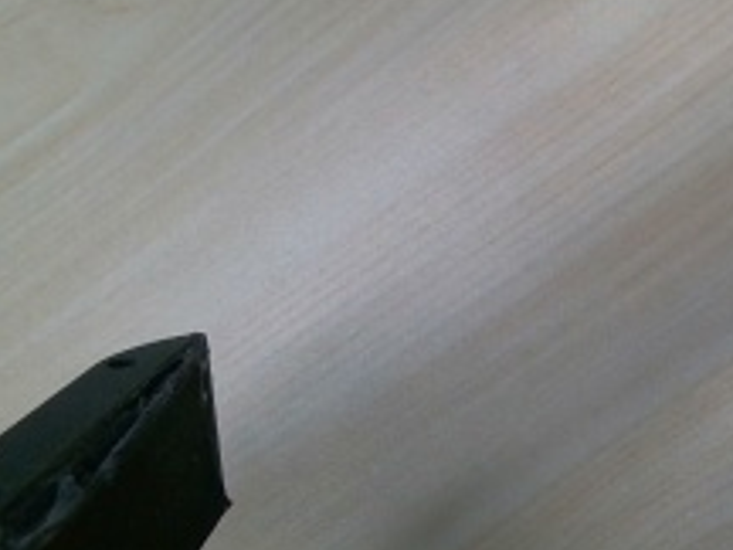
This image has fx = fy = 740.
Quick one: depth of the spot at column 510, row 246?
a) 5.2 in
b) 8.6 in

a)

I'd like the distance from the camera to the spot at column 113, row 242.
a) 3.9 in
b) 1.5 in
c) 6.3 in
d) 2.4 in

c)

What's the as-the-crow-flies distance from the spot at column 100, row 208 to the spot at column 178, row 72?
a) 2.6 in
b) 0.3 in
c) 0.7 in
d) 1.3 in

d)

I'd like the distance from the camera to the spot at column 178, row 72.
a) 3.7 in
b) 6.6 in

b)

